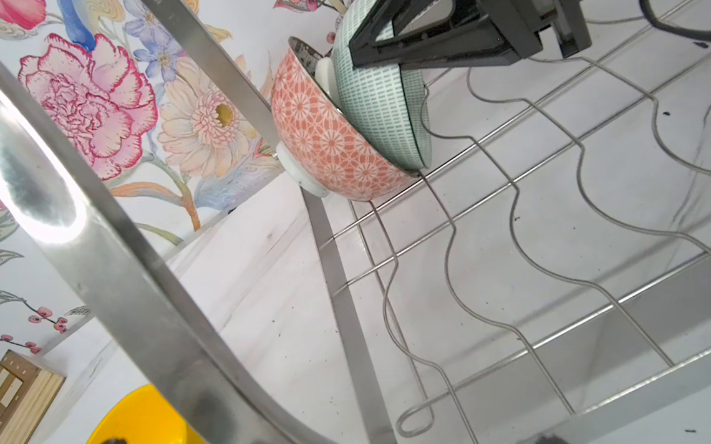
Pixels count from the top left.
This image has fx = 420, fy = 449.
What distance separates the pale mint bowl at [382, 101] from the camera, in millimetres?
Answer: 229 millimetres
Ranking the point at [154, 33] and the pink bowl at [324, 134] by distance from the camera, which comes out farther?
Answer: the point at [154, 33]
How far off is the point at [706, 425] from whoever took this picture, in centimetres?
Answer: 17.5 centimetres
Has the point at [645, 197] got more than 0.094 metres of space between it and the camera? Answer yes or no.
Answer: yes
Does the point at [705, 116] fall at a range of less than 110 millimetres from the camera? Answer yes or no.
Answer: no
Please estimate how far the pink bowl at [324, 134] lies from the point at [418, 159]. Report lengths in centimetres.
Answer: 5.7 centimetres
